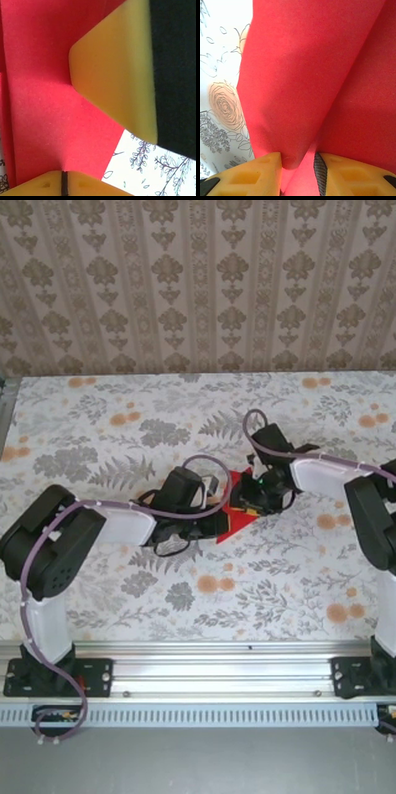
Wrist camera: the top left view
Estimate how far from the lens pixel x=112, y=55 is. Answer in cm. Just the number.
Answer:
6.6
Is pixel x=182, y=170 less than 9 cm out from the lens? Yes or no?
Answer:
no
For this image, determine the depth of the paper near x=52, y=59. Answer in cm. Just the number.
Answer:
9.0
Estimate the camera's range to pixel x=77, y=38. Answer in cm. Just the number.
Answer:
10.0
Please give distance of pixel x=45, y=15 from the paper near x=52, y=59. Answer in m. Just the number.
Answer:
0.016
